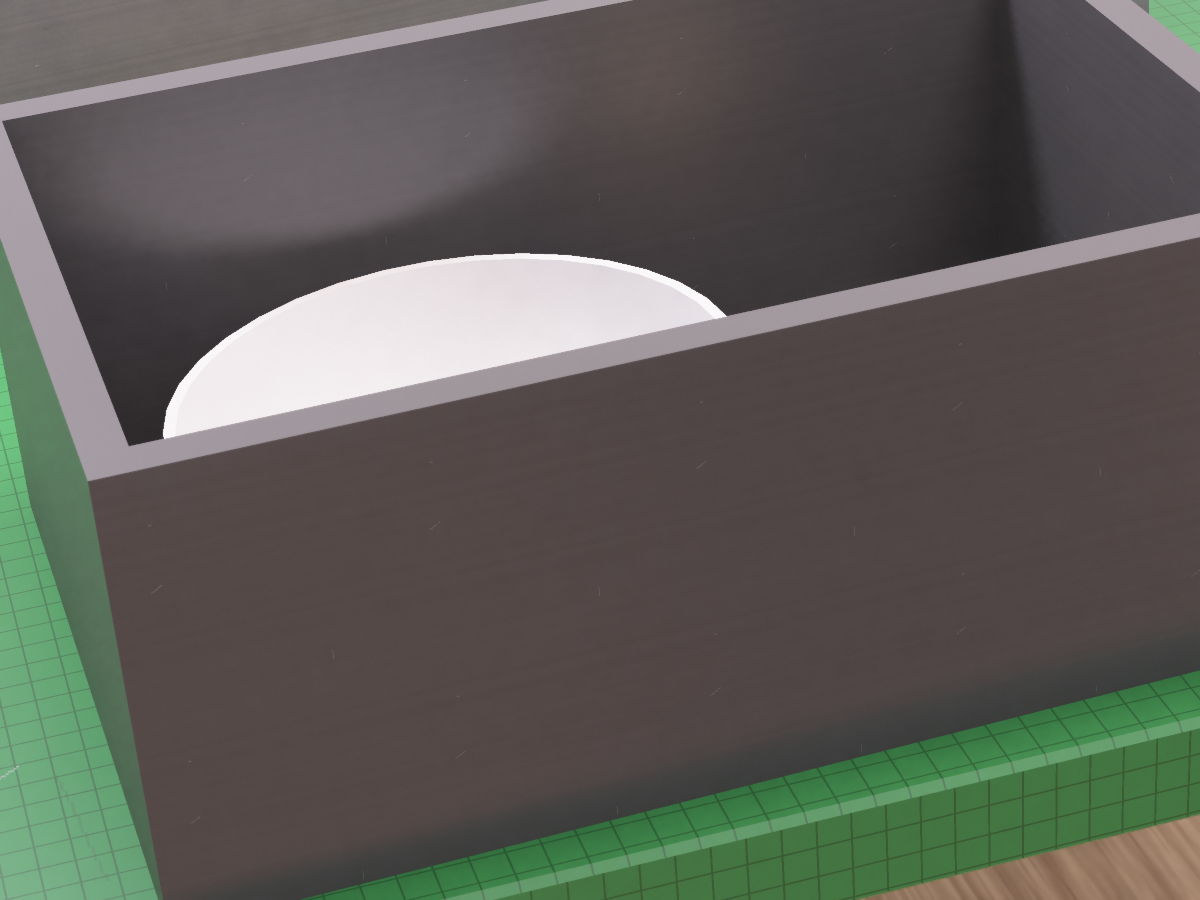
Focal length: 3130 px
[request] Can you tell how far the point at (x=828, y=538) is from the camera?
[reply] 713 millimeters
[request] Need depth of the point at (x=1145, y=0) from the camera.
[reply] 1080 millimeters
[request] Along the camera's optical axis, how much farther is the point at (x=555, y=90) than the point at (x=271, y=601)?
[reply] 177 millimeters
[request] I want to know how far the point at (x=1004, y=301) is from the camera.
[reply] 697 millimeters
[request] What's the distance to the point at (x=1096, y=15) from the camera position?
[reply] 819 millimeters
[request] distance camera the point at (x=282, y=635)
[reply] 679 millimeters
